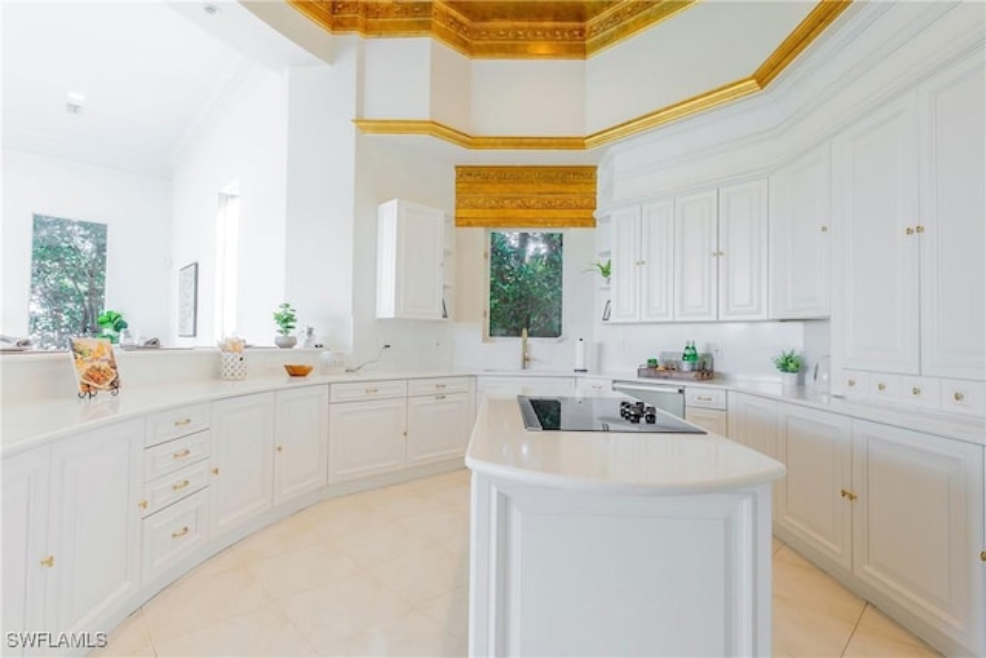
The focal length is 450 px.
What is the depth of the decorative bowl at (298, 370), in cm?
332.2
